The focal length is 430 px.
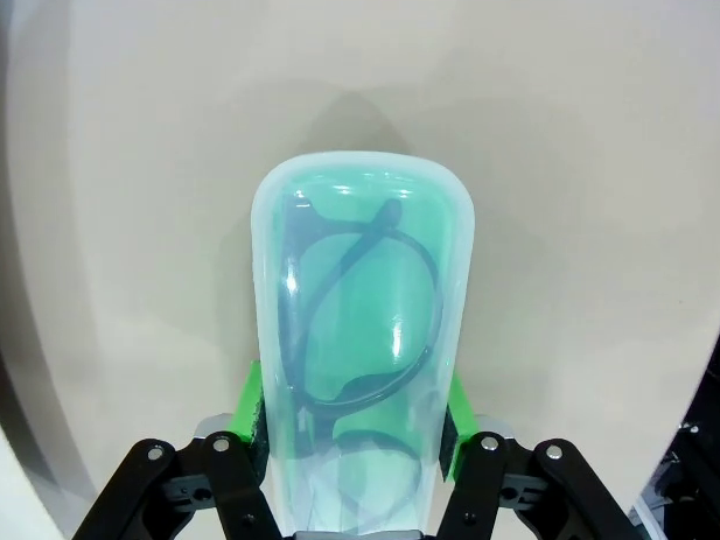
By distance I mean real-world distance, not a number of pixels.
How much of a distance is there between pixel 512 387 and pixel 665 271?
7.9 cm

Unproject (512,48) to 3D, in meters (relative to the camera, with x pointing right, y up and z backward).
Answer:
(0.052, 0.077, -0.127)

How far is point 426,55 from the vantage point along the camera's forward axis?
12.8 cm

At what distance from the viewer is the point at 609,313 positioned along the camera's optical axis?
0.146 m

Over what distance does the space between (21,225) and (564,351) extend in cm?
24.0

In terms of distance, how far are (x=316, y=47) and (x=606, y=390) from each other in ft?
0.559

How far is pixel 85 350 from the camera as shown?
0.163m

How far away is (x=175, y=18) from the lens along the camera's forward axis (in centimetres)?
12.1

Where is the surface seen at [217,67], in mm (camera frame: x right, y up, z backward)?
(-47, 68, -126)

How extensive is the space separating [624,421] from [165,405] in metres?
0.203

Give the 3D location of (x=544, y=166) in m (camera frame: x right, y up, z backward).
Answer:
(0.064, 0.037, -0.137)

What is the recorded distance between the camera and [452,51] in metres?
0.128

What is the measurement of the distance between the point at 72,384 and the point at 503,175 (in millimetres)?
211

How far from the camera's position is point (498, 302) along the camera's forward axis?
0.495 feet

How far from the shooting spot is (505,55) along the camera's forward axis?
0.128 metres

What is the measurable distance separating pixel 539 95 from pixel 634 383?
4.80 inches

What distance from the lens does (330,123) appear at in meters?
0.131

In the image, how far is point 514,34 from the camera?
0.125 metres
